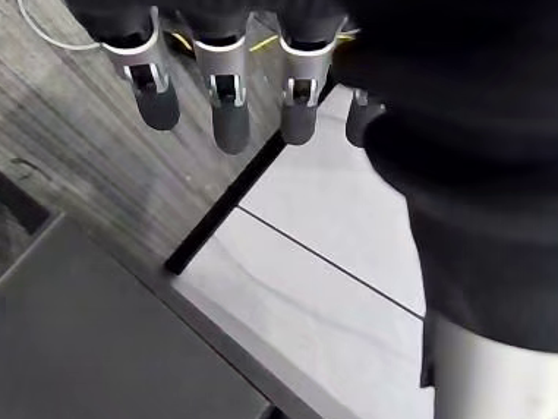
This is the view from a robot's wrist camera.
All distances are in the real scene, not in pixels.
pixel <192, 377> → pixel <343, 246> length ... 56.3 cm
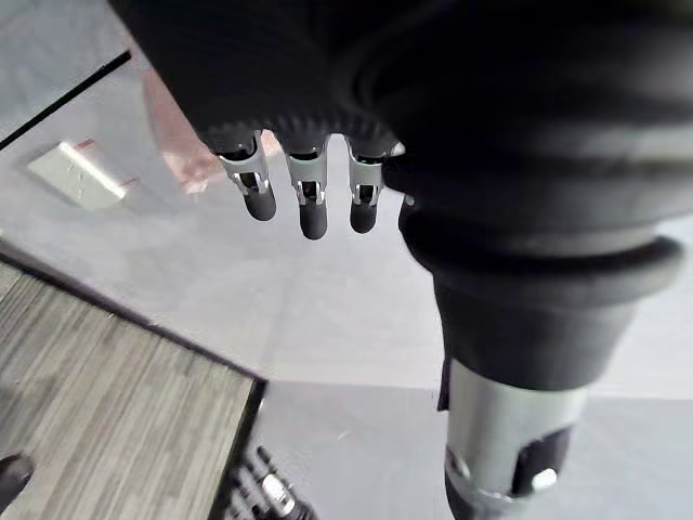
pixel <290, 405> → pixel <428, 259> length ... 114.9 cm
